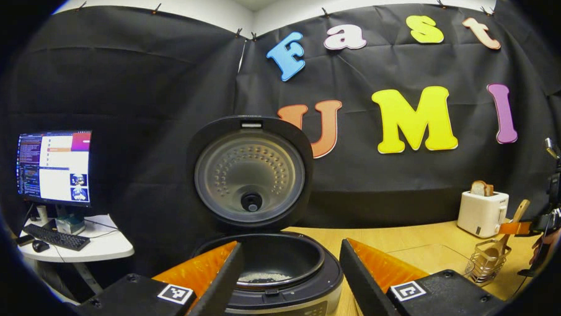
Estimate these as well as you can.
Tell me whether the spot at (405, 215) is closer to the camera than the lid near (251, 171).
A. Yes
B. No
Answer:
B.
Could you estimate how far the rice cooker near (276, 288) is from the camera?
A. 2.2 inches
B. 4.5 inches
C. 3.1 inches
D. 6.5 inches
Answer:
D.
How far does the spot at (274, 136) lie from the point of view of this shot?
A. 16.7 inches
B. 8.2 inches
C. 5.7 inches
D. 11.7 inches
Answer:
D.
Looking at this photo, what's the depth of the spot at (447, 192)?
A. 20.9 inches
B. 11.1 inches
Answer:
A.
20 inches: is the spot at (244, 54) farther than that from the camera?
A. Yes
B. No
Answer:
A.
Does the spot at (149, 167) fall at a range of less than 70 inches from the camera?
A. Yes
B. No
Answer:
A.
depth of the spot at (186, 26)
A. 18.7 inches
B. 30.4 inches
Answer:
B.
How far into the scene is the spot at (274, 276), counting from the camera?
A. 54.2 inches
B. 12.6 inches
C. 112.4 inches
D. 26.1 inches
Answer:
B.
